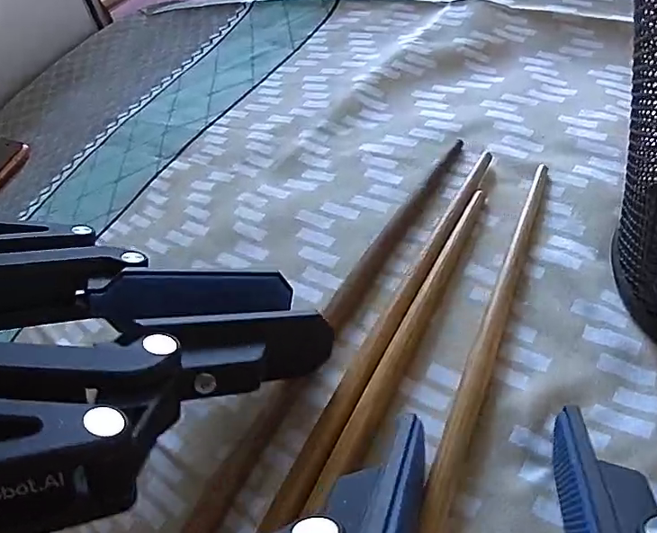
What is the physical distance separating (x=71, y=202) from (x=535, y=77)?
0.242 metres

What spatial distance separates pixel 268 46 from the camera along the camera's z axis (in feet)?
1.055

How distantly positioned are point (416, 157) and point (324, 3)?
0.589ft

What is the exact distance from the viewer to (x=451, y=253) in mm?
160

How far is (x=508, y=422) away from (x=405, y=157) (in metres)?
0.114

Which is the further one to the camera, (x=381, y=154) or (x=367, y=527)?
(x=381, y=154)

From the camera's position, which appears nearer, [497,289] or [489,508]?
[489,508]

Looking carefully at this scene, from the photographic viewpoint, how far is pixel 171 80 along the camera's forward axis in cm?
34.4

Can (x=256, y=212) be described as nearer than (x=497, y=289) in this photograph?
No

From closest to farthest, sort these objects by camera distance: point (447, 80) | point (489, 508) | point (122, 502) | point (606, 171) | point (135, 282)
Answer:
point (122, 502), point (489, 508), point (135, 282), point (606, 171), point (447, 80)

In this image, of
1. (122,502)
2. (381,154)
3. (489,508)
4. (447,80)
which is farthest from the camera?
(447,80)

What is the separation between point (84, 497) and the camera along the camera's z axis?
0.252 feet

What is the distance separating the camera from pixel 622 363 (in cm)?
12.1

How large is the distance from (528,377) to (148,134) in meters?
0.250

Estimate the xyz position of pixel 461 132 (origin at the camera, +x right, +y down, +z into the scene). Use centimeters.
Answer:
(5.0, -5.2, 20.5)

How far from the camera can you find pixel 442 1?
276 millimetres

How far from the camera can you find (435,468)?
0.120 metres

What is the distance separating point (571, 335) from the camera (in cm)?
13.3

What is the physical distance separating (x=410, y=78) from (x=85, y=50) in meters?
0.353

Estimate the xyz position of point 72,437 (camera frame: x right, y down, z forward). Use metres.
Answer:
(-0.043, 0.026, 0.079)

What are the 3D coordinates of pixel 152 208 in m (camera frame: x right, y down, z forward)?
(-0.081, -0.026, 0.242)

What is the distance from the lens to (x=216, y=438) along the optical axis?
0.491ft

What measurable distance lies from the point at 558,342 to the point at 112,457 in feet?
0.356
